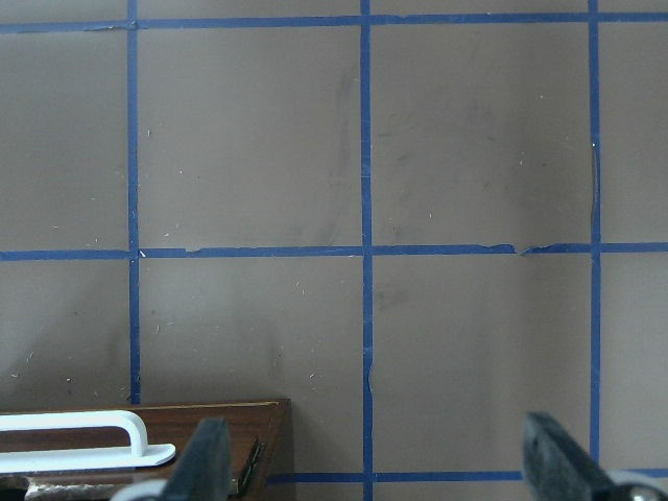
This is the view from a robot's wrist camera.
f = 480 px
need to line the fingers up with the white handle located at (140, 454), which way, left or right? left
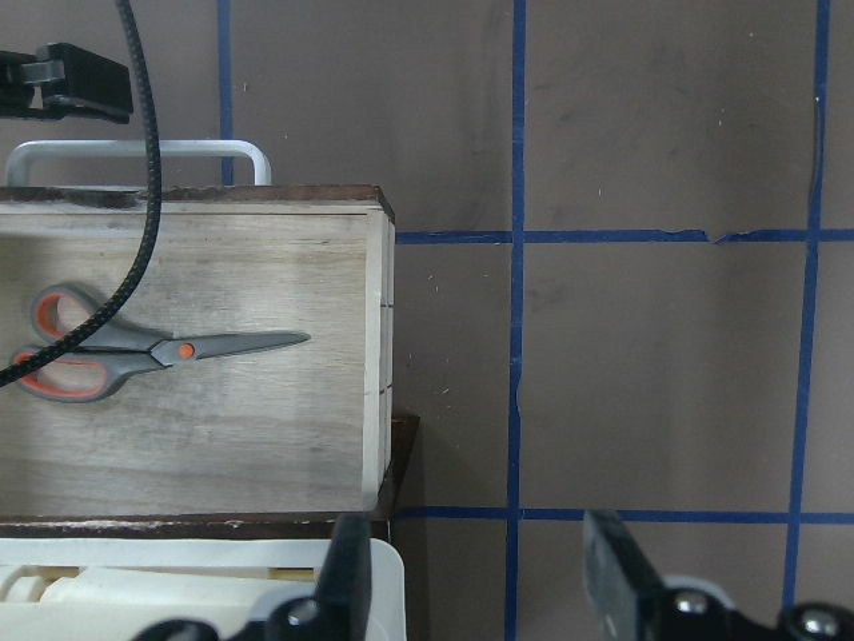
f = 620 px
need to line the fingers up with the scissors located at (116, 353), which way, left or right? left
